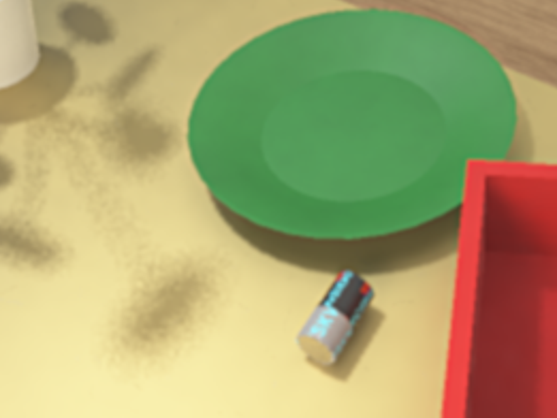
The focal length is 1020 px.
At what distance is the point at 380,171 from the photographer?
0.699m

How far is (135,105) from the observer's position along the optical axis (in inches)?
30.91

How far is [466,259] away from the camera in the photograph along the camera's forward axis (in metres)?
0.551

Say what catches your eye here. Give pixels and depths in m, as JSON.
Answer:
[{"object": "plate", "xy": [351, 122], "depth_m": 0.735}, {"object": "battery", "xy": [336, 318], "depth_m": 0.600}]

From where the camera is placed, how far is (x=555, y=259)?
63.1 cm
